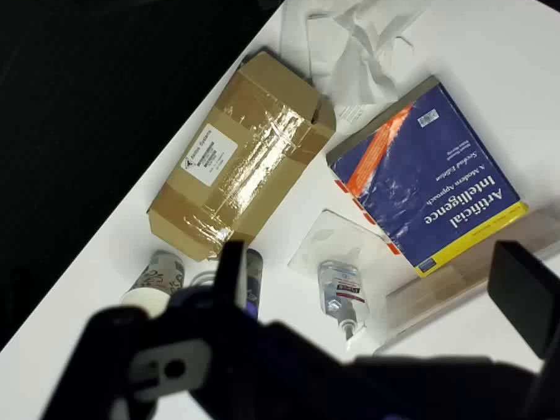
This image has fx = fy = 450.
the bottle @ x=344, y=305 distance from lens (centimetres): 66
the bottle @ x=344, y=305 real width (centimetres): 7
